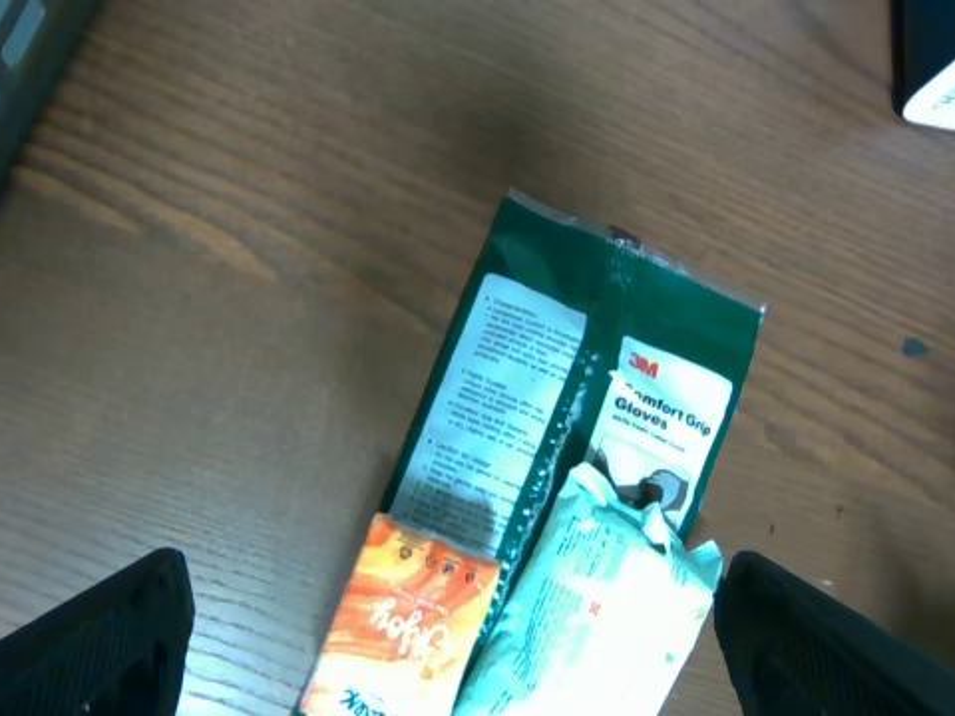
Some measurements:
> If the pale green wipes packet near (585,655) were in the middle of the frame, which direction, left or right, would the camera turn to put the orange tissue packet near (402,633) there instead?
Left
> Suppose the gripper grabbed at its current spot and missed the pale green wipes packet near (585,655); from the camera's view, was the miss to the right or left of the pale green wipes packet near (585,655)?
Left
